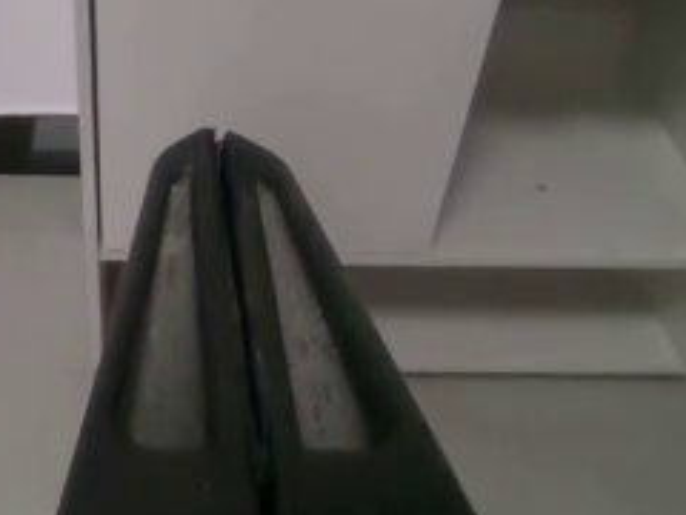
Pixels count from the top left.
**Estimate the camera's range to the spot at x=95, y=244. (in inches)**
Approx. 22.8 inches.

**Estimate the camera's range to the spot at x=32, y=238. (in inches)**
Approx. 30.2 inches.

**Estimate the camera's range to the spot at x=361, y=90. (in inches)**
Approx. 21.3 inches.

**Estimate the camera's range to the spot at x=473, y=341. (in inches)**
Approx. 29.6 inches.

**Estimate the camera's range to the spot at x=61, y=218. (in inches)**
Approx. 31.1 inches.

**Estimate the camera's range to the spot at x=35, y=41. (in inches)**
Approx. 29.2 inches.

